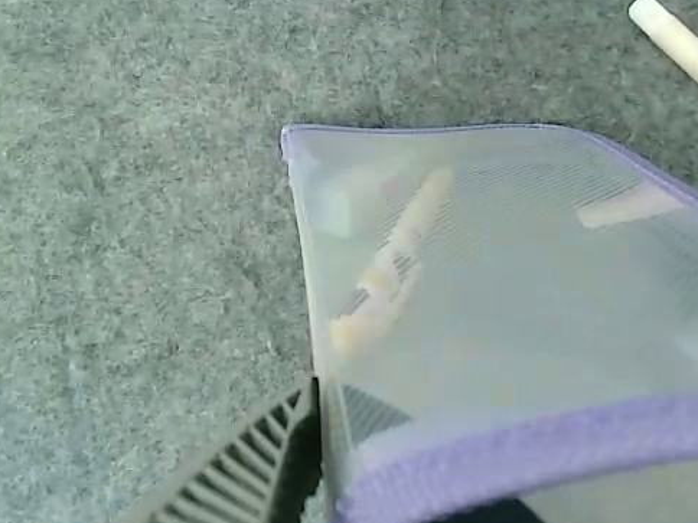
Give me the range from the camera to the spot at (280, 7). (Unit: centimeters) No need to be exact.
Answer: 29 cm.
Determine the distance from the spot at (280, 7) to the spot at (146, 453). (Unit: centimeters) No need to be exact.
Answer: 20 cm.
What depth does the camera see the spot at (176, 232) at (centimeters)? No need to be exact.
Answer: 28 cm.
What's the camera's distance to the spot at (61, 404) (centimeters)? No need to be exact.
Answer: 27 cm.
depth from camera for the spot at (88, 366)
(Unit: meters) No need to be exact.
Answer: 0.27 m.
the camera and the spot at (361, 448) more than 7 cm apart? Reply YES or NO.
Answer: YES.
